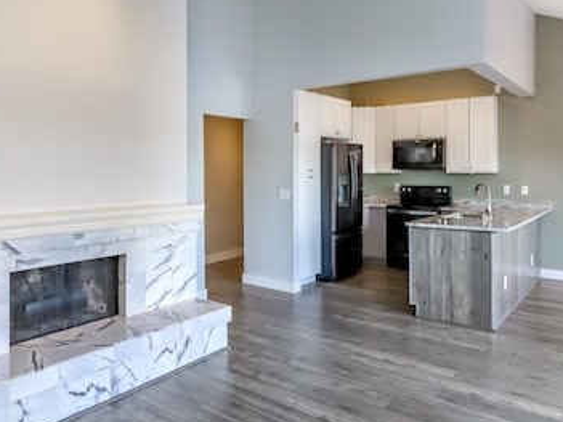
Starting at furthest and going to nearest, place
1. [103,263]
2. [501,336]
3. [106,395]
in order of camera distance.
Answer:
[501,336] → [103,263] → [106,395]

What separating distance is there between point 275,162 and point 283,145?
239mm

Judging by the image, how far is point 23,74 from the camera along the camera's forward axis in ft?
9.59

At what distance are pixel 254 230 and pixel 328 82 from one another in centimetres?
201

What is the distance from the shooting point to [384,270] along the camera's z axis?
7428 millimetres

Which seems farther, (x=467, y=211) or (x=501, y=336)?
(x=467, y=211)

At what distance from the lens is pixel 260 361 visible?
388 centimetres

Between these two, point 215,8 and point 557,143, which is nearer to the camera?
point 215,8

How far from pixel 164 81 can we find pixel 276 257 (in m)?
2.85

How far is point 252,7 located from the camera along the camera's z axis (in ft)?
19.8

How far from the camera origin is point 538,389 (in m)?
3.69

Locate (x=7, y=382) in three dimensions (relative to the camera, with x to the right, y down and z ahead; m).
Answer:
(-1.48, 0.93, 2.50)

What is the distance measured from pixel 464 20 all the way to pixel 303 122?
2.05 meters

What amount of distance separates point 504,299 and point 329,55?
10.0ft

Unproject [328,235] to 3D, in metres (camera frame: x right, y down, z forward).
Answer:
(0.55, 0.29, 6.55)

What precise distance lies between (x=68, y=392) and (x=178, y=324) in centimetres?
95

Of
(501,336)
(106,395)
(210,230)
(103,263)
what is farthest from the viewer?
(210,230)

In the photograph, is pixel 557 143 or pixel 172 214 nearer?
pixel 172 214

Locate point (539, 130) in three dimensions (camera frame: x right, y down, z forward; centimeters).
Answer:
(324, -106, 695)

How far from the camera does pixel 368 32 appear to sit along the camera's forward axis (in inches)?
209

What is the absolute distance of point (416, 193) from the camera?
7.77 metres

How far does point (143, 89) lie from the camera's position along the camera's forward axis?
3.84m

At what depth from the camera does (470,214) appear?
626 cm
